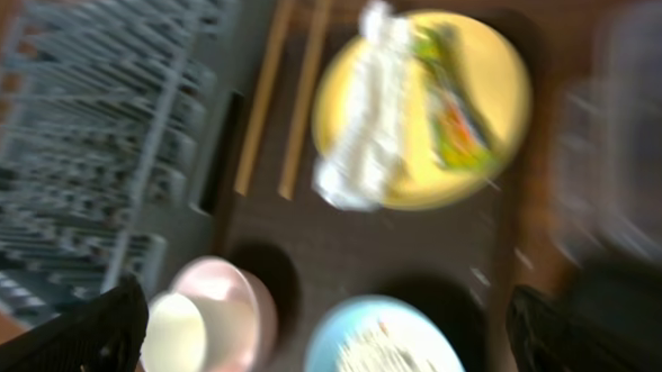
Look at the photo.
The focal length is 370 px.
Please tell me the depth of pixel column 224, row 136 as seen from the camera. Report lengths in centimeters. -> 42.9
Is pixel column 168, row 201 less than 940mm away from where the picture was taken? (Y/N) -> Y
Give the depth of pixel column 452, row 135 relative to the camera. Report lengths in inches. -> 12.3
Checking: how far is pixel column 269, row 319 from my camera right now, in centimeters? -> 33.3
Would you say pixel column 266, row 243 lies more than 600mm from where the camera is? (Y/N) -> N
